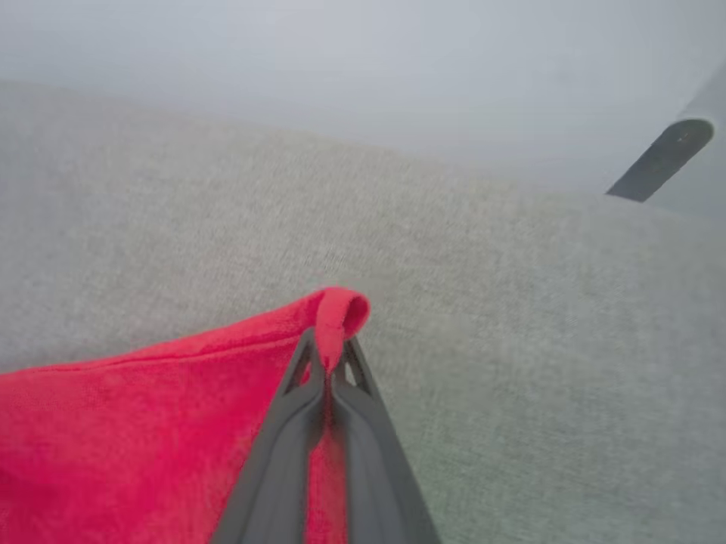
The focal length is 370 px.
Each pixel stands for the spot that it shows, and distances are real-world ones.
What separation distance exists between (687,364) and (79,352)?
11.28 inches

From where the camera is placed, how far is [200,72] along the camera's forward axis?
40.4cm

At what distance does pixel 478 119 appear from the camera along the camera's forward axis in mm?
380

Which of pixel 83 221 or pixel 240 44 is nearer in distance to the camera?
pixel 83 221

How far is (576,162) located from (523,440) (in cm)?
32.9

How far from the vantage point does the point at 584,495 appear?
0.515ft

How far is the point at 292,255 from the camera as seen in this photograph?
0.643ft

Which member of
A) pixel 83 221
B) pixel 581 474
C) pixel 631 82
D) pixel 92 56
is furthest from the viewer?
pixel 92 56

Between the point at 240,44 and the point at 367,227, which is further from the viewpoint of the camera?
the point at 240,44

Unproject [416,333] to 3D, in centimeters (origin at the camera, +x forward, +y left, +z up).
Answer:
(18.1, -2.5, -3.0)

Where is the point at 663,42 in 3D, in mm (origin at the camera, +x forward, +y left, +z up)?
(281, -217, 166)

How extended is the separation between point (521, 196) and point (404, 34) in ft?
0.629

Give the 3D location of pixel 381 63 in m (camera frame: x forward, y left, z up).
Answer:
(0.349, -0.017, 0.194)

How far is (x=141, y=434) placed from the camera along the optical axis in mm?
146

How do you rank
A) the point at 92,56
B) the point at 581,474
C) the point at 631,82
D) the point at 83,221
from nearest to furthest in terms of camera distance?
1. the point at 581,474
2. the point at 83,221
3. the point at 631,82
4. the point at 92,56

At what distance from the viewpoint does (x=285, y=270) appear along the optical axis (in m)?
0.191

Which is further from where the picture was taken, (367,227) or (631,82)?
(631,82)

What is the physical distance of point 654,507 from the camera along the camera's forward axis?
157 millimetres

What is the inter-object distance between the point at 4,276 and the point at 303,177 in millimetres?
174

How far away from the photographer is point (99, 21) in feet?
1.211

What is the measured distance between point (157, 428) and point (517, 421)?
153 millimetres

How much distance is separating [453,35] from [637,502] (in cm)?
32.9

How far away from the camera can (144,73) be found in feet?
1.377
